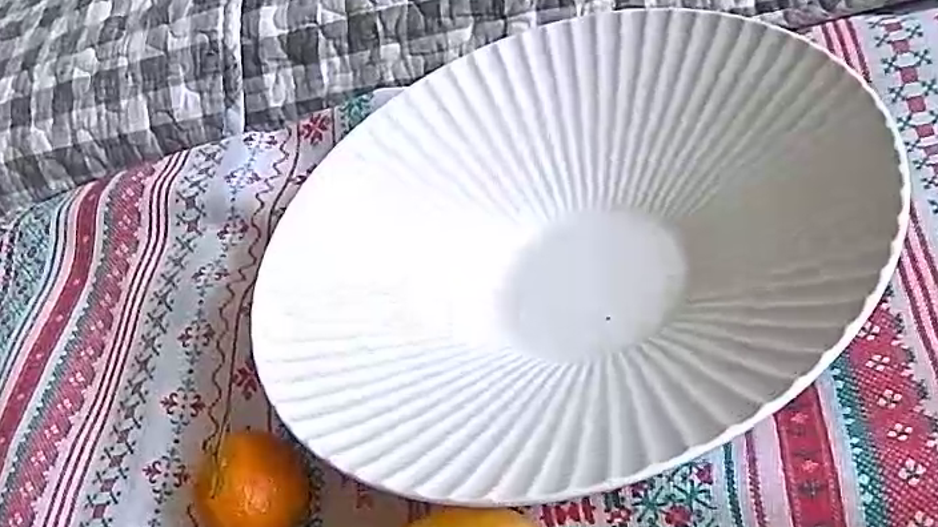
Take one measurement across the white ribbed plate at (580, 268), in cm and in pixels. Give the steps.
True size ≈ 20.9 cm
Edges: (262, 378), (895, 133)
Size in pixels = √((895 - 262)² + (378 - 133)²) = 679 px
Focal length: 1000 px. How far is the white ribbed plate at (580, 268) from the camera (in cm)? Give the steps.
Distance from the camera = focal length × true size / size in pixels = 1000 × 20.9 / 679 = 30.8 cm
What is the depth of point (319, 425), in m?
0.283
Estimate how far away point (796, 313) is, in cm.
26.8
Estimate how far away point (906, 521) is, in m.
0.245
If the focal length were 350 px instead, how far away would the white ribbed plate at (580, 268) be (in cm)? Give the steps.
Distance from the camera = focal length × true size / size in pixels = 350 × 20.9 / 679 = 10.8 cm
